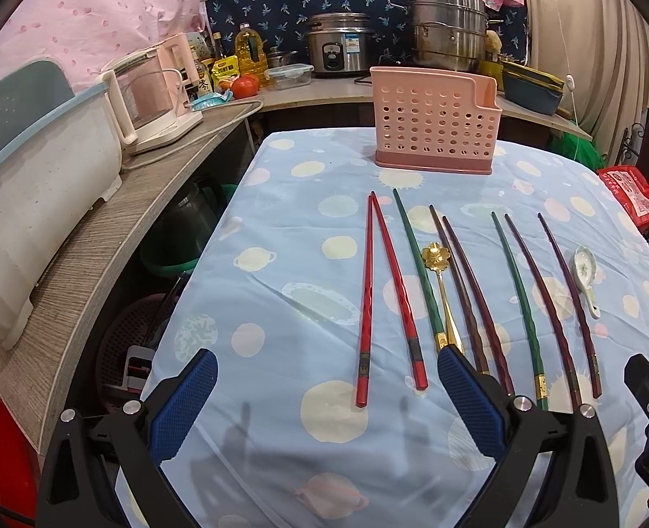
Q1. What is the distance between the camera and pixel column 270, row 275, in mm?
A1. 257 millimetres

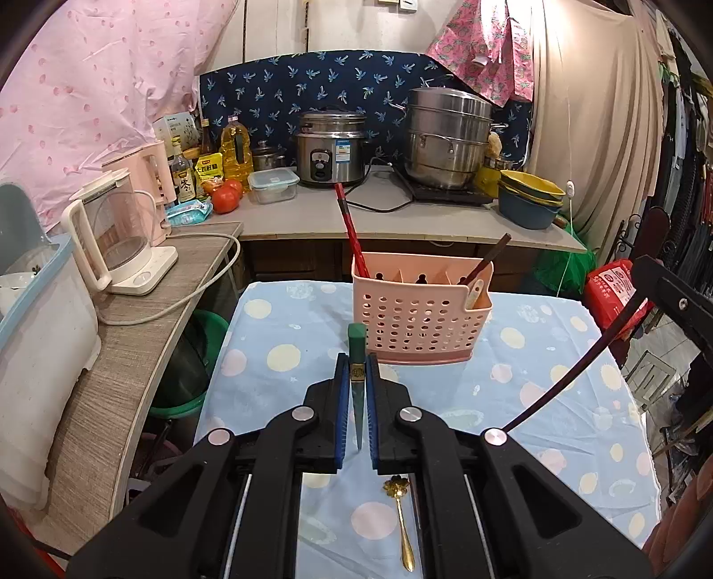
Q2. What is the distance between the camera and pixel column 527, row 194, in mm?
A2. 677 millimetres

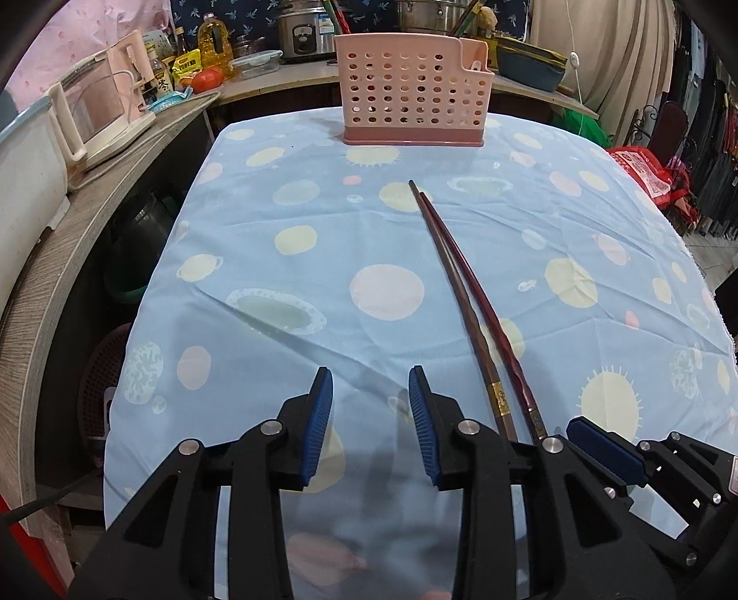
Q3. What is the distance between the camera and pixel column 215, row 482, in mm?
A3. 62 millimetres

